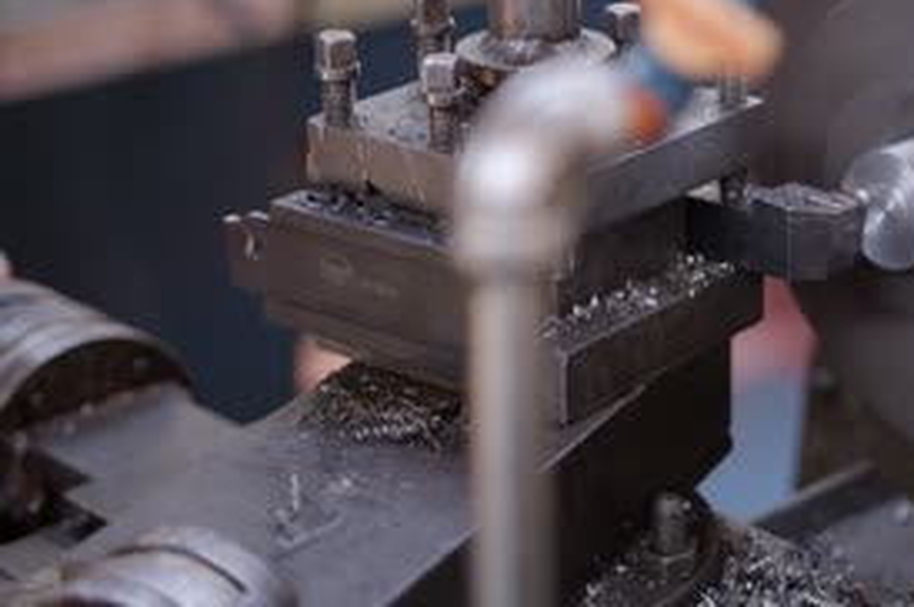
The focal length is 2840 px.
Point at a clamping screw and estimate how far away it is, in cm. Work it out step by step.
Location: (441, 101)
Edges: (441, 55), (445, 151)
Span in the image = sqrt((445 - 441)**2 + (151 - 55)**2) = 96 px
Physical span ~ 3.3 cm
Depth = focal length * physical span / span in the image = 2840 * 3.3 / 96 = 97.6 cm
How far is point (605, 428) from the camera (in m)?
0.977
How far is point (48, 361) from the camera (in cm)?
114.3
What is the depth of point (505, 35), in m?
0.982
